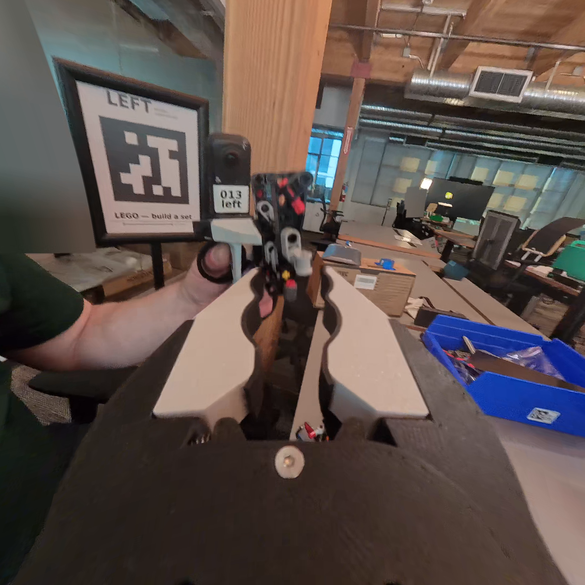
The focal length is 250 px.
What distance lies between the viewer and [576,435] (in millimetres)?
455

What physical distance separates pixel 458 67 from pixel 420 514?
592.4 centimetres

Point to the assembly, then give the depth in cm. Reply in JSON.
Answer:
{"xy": [278, 215], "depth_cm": 12.4}

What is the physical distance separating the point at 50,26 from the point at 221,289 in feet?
8.56

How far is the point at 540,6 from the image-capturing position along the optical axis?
292.4cm

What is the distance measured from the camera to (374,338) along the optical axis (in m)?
0.09

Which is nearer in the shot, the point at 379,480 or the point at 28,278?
the point at 379,480

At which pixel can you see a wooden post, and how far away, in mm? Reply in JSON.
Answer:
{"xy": [275, 79], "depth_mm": 496}

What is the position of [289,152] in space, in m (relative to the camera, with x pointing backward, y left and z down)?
(-0.543, 0.006, -0.310)

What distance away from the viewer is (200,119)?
1.764 ft

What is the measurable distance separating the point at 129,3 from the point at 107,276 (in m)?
2.59

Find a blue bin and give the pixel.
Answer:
(506, 373)

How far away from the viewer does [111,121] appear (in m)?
0.47

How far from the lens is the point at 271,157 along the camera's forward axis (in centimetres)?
55.3

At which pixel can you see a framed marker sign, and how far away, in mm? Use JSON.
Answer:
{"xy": [142, 158], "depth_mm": 516}

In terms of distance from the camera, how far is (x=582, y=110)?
3.45 m

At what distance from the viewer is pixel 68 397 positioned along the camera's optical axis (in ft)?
1.45

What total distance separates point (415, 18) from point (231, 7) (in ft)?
15.73

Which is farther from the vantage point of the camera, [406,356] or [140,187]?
[140,187]

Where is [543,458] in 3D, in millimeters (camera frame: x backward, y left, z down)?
(-401, -410, 272)

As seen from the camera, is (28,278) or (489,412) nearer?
(28,278)
